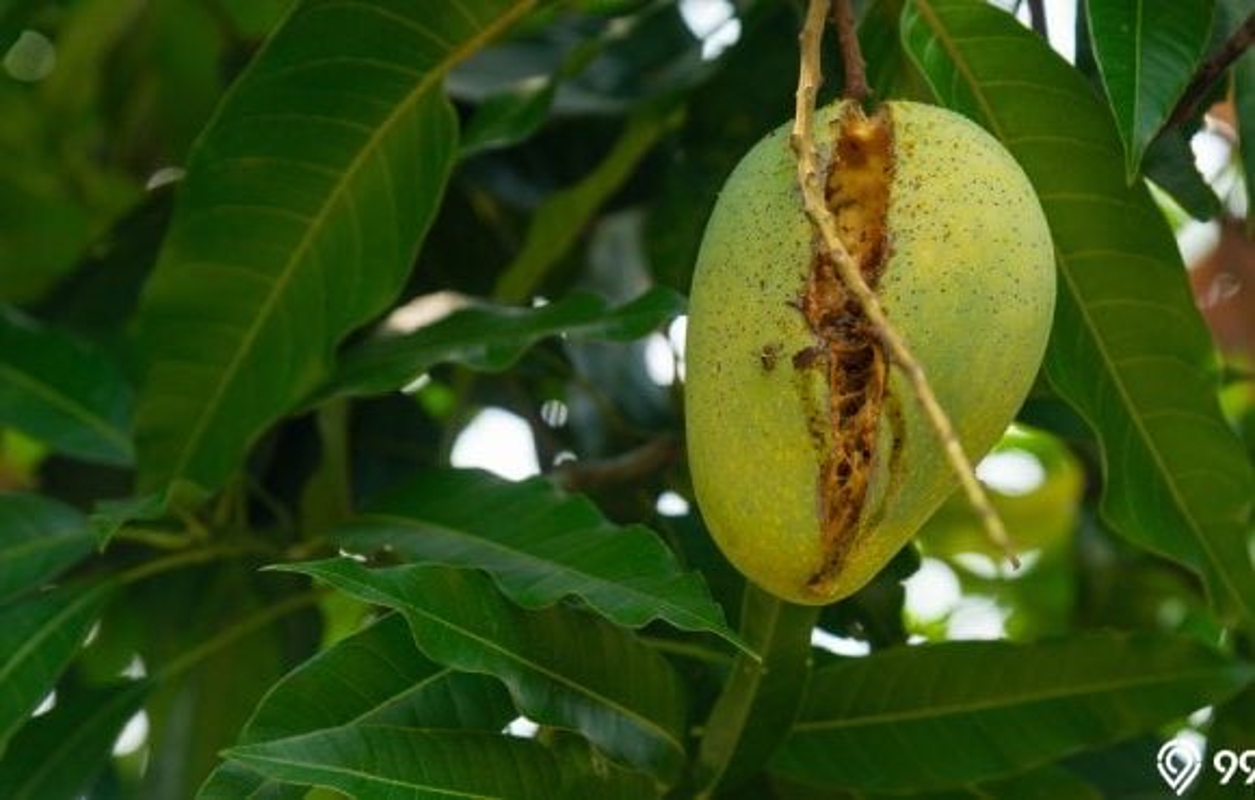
Lengthwise, the unripe mango at [821, 357] comes in at around 10.8 centimeters.
The width of the unripe mango at [821, 357] is 7.4 centimeters.
The mango leaf at [533, 658] and the unripe mango at [821, 357] are 14.7 centimeters apart.
In terms of distance to the camera, between the mango leaf at [533, 658] and the unripe mango at [821, 357] the larger belongs to the mango leaf.
The estimated depth of the leaf at [994, 708] from the camera is 95.3 centimeters.
